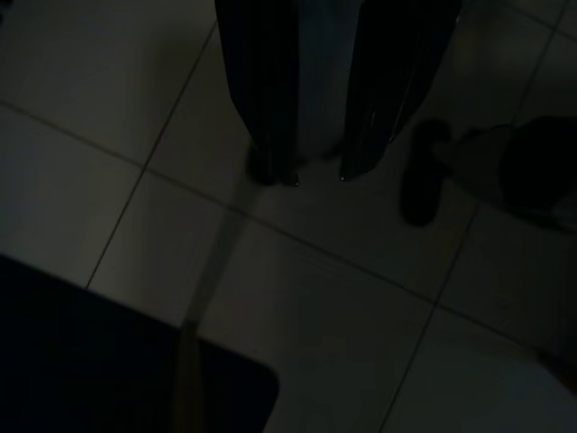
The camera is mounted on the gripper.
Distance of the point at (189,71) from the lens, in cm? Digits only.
64.4
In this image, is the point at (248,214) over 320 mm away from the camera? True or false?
true
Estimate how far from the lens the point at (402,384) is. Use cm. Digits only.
67.6
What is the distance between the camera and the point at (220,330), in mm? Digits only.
651
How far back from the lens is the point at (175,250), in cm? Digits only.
64.4
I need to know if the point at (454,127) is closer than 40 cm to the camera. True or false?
false
